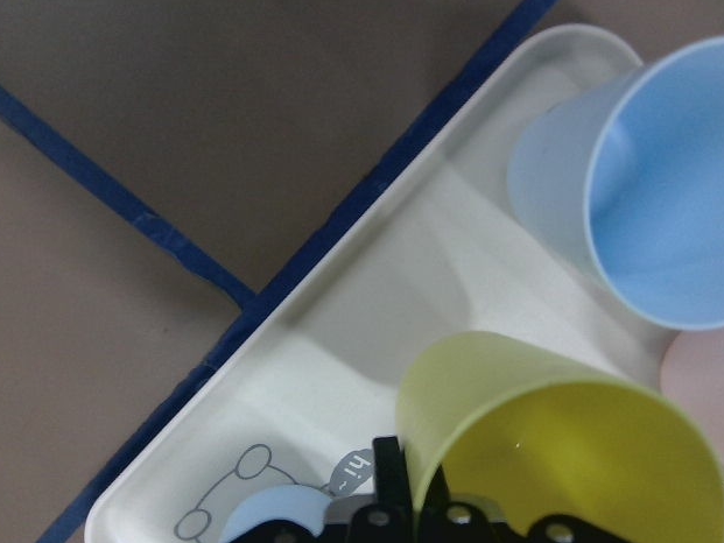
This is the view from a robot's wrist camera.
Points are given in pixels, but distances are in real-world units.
Prompt: Tell me the distance between pixel 293,173 and pixel 438,345. Tell me briefly.
Response: Roughly 8.7 centimetres.

Prompt: Say the depth of pixel 175,267. Tell me briefly.
Response: Roughly 21.4 centimetres from the viewpoint.

Prompt: Need depth of pixel 438,345 from the camera. Tell me briefly.
Response: I'd say 20.3 centimetres.

Prompt: Let me know the depth of pixel 515,43. Tell me briefly.
Response: It's roughly 21.1 centimetres from the lens.

